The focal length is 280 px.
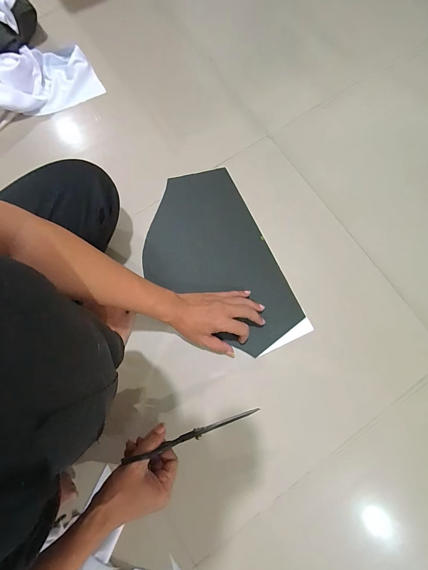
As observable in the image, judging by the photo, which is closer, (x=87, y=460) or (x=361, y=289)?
(x=87, y=460)

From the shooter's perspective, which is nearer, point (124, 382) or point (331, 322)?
point (124, 382)

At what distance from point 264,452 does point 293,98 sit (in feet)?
2.934

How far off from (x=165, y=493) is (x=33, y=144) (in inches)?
30.55

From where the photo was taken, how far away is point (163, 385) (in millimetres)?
535

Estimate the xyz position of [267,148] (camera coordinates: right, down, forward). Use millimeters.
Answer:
(118, -303, 630)

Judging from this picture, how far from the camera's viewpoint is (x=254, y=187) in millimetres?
659

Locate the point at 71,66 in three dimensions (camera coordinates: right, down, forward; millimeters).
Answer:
(-338, -518, 674)

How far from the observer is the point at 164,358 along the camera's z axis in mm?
547

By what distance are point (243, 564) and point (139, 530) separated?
0.183 m

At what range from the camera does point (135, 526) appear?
479mm

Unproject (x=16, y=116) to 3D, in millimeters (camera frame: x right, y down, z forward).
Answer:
(-446, -379, 642)

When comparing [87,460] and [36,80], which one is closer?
[87,460]

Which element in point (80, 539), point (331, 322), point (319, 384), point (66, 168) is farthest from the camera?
point (331, 322)

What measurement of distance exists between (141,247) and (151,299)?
19.3cm

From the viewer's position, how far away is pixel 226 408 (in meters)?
0.521

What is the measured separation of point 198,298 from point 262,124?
59.2 centimetres

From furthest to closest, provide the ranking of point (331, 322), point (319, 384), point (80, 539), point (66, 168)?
point (331, 322) > point (319, 384) > point (66, 168) > point (80, 539)

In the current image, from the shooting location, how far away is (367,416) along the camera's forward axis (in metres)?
0.516

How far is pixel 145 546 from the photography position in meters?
0.472

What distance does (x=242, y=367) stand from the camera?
1.768 feet

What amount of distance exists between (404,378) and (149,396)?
48.5 centimetres

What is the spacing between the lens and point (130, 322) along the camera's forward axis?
0.540 m
